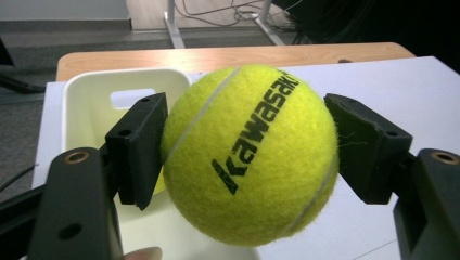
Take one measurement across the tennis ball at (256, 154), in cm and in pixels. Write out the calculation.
Real span ≈ 6.5 cm
Edge pixels: (163, 165), (337, 145)
Span in pixels = √((337 − 163)² + (165 − 145)²) = 175 px
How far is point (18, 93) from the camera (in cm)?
113.2
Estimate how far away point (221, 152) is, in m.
0.076
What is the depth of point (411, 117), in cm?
40.1
